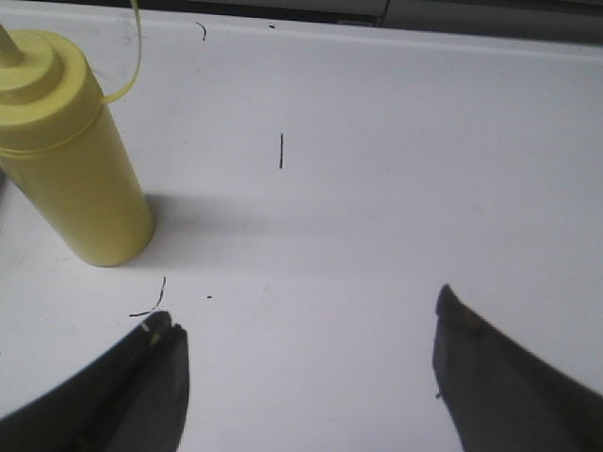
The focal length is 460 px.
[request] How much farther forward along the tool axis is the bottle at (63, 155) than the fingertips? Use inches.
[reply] 4.9 inches
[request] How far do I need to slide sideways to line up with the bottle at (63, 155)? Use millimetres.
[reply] 118 millimetres left
